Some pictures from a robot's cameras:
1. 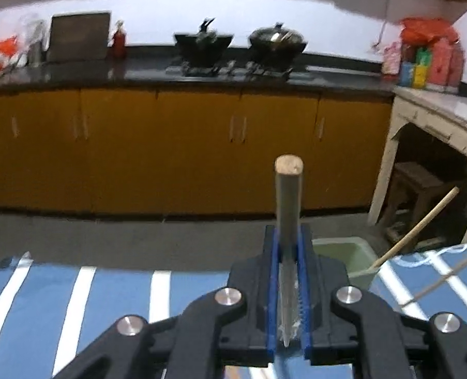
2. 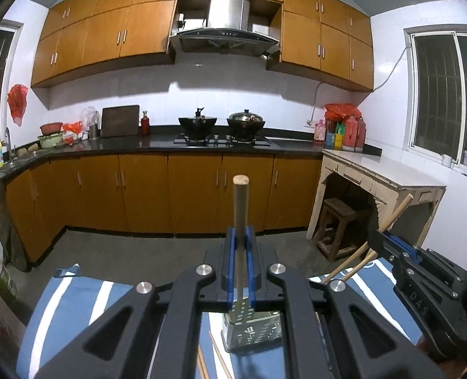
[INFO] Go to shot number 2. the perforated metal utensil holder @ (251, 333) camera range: 0.23 metres
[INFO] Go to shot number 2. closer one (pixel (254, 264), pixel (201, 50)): Pixel (254, 264)
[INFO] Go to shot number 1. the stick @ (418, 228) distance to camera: 0.30 metres
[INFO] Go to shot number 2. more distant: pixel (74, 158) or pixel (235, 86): Pixel (235, 86)
